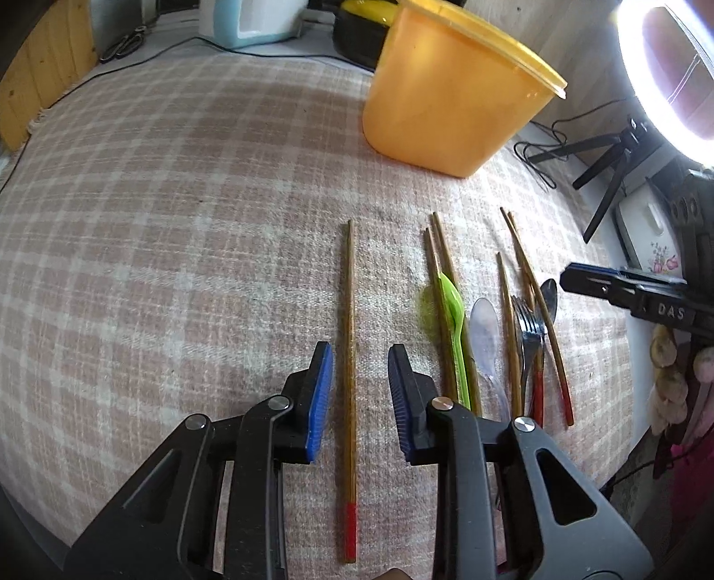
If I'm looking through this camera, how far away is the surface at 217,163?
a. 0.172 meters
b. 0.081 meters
a.

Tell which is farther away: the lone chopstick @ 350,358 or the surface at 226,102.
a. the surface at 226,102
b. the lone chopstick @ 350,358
a.

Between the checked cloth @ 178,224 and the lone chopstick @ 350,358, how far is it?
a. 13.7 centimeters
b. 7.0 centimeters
a.

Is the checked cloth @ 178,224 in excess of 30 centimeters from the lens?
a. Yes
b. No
b.

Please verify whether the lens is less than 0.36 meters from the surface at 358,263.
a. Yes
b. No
a.

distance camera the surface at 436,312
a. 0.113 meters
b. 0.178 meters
b.

